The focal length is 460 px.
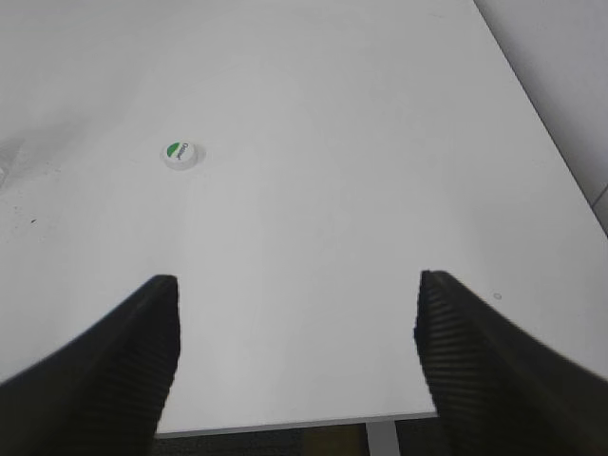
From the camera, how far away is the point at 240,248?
1.323 feet

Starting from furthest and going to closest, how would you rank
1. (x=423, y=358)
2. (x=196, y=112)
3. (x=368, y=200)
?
1. (x=196, y=112)
2. (x=368, y=200)
3. (x=423, y=358)

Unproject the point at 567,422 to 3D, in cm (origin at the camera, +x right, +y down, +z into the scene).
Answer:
(3.4, 2.8, 6.1)

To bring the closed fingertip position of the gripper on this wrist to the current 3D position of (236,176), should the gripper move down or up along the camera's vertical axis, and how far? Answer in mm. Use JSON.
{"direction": "up", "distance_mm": 59}

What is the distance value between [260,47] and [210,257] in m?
0.303

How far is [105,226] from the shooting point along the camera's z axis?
41.5 centimetres

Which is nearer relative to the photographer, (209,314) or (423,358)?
(423,358)

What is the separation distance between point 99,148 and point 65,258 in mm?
128

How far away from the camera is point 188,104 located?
0.514 meters

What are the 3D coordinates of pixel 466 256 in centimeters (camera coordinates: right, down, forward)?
(13.8, 4.0, 40.0)

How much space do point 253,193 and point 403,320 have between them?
179mm

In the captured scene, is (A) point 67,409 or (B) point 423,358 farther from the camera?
(B) point 423,358

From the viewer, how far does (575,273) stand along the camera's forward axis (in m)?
0.392

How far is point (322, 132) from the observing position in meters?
0.490

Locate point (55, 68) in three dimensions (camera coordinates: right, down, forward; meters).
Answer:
(-0.291, -0.165, 0.546)

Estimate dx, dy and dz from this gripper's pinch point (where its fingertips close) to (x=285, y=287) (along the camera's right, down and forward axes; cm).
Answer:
(-1.6, 3.7, 26.0)

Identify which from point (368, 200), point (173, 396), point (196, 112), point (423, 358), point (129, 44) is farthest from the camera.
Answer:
point (129, 44)

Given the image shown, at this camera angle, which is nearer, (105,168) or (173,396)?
(173,396)

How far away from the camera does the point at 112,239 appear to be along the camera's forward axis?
1.335 feet

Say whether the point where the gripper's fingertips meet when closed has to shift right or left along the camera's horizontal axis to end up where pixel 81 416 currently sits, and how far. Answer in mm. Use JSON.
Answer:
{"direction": "left", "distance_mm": 32}

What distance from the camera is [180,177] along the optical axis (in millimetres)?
451

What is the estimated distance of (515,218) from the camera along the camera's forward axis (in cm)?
42.6

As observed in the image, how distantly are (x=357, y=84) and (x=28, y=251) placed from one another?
1.219 ft

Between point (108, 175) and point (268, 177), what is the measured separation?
0.502ft

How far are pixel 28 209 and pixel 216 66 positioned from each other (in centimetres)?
25.8

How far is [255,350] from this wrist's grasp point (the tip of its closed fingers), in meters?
0.245

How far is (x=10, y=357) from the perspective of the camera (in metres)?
0.345
